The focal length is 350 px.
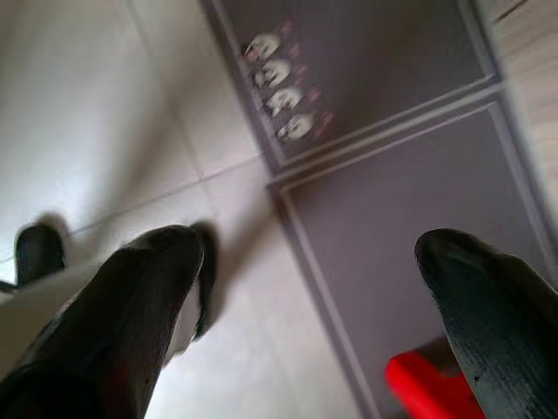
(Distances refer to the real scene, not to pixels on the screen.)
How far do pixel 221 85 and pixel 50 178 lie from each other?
1.182ft

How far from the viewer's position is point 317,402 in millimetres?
664

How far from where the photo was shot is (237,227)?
0.637m

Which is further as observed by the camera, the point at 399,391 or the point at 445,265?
the point at 399,391

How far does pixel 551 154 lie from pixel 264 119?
20.04 inches

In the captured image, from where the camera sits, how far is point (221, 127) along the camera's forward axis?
0.625 metres

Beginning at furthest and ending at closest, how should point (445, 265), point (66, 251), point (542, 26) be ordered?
point (66, 251), point (542, 26), point (445, 265)

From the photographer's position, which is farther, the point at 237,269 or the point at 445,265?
the point at 237,269

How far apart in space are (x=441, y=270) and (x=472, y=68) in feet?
2.187

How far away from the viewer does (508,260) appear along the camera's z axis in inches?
2.88

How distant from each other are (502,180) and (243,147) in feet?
1.580

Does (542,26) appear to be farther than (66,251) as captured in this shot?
No

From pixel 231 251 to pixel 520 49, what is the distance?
603 millimetres

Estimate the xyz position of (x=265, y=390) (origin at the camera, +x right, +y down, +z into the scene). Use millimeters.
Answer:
(-27, 357, 663)

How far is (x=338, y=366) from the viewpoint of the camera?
0.659 metres

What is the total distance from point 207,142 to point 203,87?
98 mm

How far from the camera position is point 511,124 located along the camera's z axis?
62.0 centimetres

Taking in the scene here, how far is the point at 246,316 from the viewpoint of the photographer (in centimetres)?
65.0

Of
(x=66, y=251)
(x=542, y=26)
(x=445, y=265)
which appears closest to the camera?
(x=445, y=265)

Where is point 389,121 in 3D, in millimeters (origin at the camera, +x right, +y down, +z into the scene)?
(199, -150, 627)

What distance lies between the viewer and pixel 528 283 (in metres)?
0.066

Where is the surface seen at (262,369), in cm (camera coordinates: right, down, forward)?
(-3.2, 31.5, 65.9)

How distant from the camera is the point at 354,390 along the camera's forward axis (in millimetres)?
663
